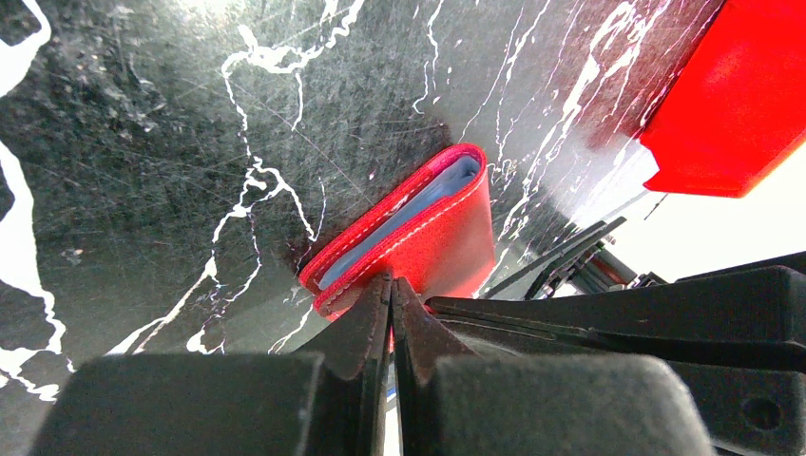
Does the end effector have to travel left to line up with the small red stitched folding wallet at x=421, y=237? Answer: No
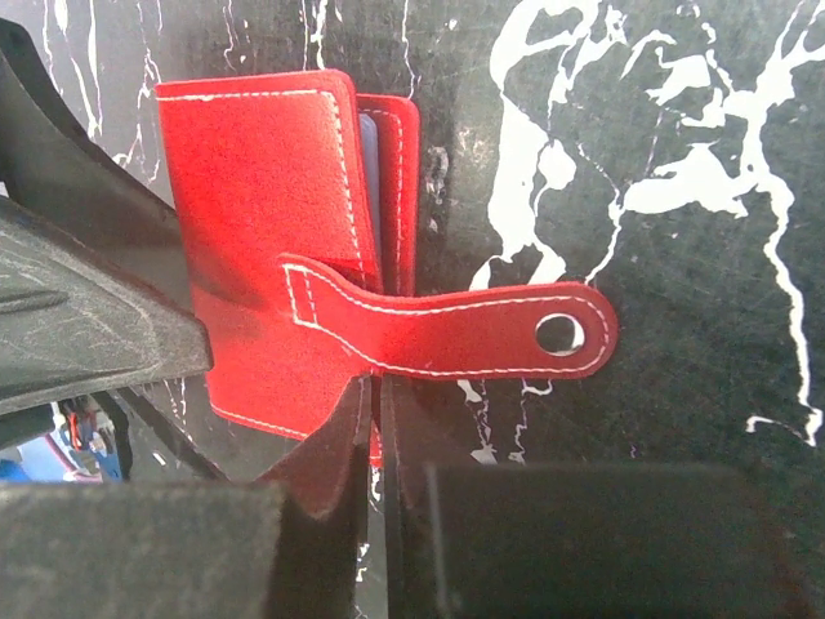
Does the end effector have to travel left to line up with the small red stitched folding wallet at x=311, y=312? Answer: Yes
